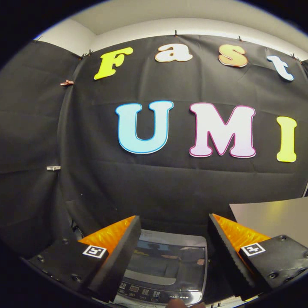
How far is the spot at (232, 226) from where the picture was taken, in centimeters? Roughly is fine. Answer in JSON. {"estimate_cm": 10}
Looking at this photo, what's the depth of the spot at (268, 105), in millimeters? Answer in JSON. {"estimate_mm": 566}
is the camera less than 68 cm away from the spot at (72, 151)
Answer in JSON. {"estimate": false}
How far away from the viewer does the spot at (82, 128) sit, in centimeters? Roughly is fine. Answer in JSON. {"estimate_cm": 85}
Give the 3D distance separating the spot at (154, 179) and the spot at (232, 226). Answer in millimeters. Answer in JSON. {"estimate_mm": 644}
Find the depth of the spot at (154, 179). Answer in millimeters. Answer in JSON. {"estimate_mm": 733}
